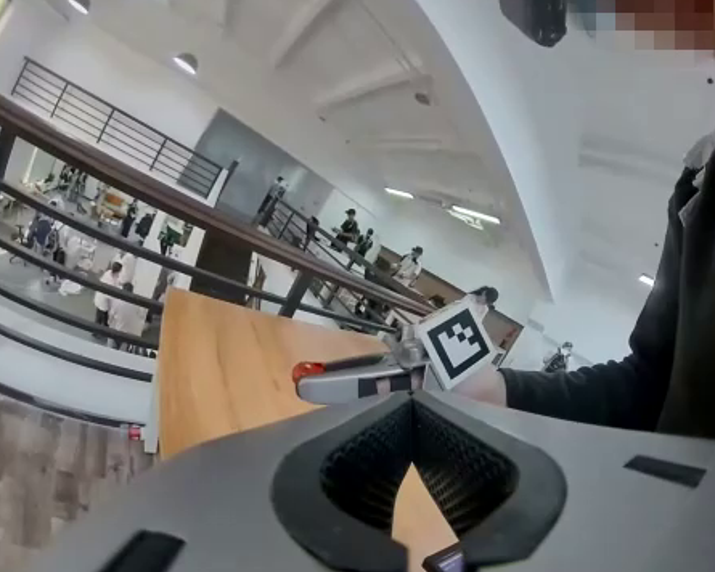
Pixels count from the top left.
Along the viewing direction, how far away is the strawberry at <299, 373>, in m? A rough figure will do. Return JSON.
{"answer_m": 0.24}
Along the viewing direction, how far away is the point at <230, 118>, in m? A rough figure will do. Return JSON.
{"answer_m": 3.23}
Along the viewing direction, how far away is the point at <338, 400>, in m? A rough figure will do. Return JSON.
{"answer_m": 0.22}
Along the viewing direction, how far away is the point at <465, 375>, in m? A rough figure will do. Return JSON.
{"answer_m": 0.21}
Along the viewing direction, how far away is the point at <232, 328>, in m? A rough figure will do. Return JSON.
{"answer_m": 0.65}
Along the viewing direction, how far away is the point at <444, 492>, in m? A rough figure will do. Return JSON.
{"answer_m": 0.08}
